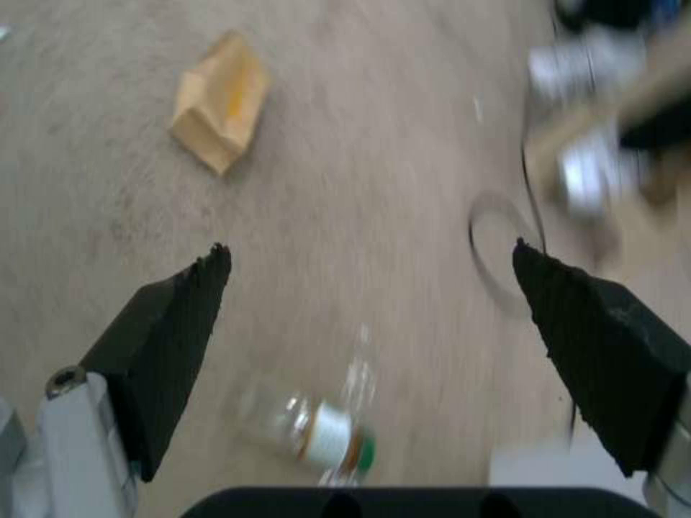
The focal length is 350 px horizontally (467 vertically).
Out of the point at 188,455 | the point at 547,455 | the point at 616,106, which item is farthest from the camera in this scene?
the point at 616,106

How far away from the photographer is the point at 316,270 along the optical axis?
0.55m

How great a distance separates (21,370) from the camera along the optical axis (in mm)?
350

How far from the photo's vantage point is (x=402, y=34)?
0.93 meters

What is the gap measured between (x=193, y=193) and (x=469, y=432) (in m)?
0.52

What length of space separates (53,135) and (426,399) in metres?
0.59

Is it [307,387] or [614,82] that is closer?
[307,387]

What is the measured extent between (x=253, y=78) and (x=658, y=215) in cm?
96.1

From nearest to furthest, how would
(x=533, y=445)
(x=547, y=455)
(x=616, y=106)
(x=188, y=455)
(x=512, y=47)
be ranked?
(x=188, y=455) < (x=547, y=455) < (x=533, y=445) < (x=616, y=106) < (x=512, y=47)

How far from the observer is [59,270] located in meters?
0.39

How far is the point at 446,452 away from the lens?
54.7 cm

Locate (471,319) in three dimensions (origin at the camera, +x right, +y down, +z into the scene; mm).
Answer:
(240, 87, 672)

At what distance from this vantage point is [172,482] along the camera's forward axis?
0.38 m

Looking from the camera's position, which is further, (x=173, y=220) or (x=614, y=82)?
(x=614, y=82)

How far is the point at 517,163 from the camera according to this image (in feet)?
3.15

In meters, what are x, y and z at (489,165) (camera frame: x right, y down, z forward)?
(0.362, -0.178, 0.890)

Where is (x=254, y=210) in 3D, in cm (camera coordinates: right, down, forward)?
(-14.1, -5.6, 53.6)

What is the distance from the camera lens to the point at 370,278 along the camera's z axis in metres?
0.59

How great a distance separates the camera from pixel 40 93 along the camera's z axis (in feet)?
1.47

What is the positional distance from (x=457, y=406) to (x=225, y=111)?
50.1 cm

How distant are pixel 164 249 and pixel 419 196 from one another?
0.48 m

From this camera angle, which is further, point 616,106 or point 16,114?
point 616,106

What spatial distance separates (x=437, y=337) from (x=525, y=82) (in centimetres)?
90.1
